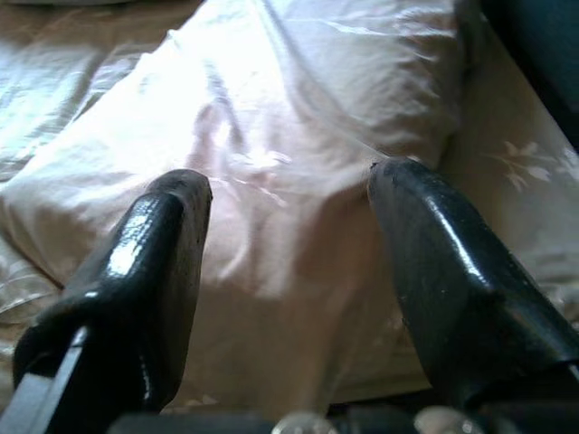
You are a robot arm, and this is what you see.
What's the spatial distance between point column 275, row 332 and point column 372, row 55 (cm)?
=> 24.4 cm.
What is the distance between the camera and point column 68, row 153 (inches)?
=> 12.4 in.
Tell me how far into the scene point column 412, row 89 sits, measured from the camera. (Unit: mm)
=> 286 mm.
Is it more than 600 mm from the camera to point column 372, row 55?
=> No.
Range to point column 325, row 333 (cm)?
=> 20.2 cm.
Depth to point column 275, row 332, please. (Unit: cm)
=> 20.9 cm.
